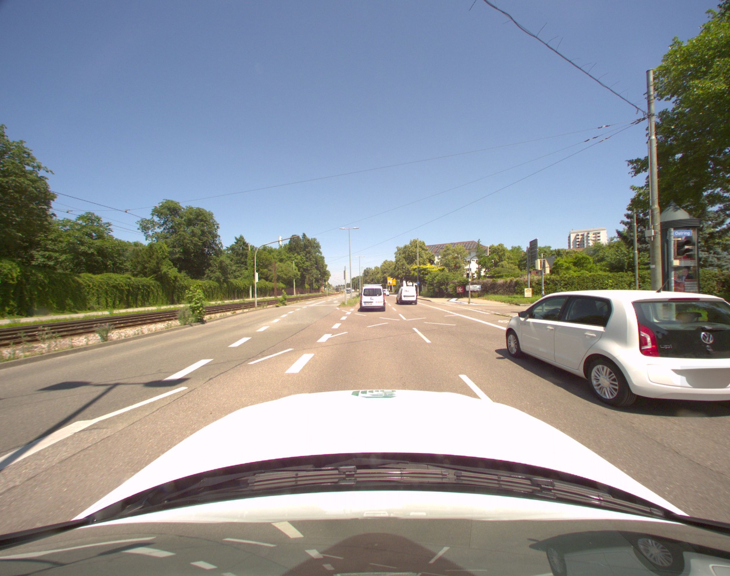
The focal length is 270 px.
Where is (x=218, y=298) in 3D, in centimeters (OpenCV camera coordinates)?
(-2243, 177, 4050)

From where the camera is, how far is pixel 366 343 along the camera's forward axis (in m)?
7.57

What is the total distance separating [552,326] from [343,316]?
38.3 ft

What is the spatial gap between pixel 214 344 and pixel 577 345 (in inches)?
342

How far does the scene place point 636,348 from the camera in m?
3.12

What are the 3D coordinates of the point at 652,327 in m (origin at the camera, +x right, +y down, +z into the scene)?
(3.14, 0.45, 3.04)

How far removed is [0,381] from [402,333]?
8875 millimetres

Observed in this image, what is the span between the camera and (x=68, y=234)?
22927mm

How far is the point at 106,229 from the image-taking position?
2651 centimetres

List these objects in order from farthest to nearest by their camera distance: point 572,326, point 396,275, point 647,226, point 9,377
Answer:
point 396,275, point 647,226, point 9,377, point 572,326

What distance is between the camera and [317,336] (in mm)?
8774

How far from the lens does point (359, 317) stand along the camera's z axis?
1493 cm

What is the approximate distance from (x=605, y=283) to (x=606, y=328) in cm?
3146

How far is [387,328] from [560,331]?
672cm

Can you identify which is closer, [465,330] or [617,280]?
[465,330]

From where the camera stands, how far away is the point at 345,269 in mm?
24590

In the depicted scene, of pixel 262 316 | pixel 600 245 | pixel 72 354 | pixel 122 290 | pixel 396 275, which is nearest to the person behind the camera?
pixel 72 354

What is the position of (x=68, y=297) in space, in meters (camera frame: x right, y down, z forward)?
(-22.10, 0.83, 20.04)

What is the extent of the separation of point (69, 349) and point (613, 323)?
39.1 feet

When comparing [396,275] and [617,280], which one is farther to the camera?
[396,275]

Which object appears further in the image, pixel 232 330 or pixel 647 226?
pixel 647 226

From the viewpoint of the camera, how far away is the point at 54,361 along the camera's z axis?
21.3 ft

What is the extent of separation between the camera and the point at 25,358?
6.38 meters
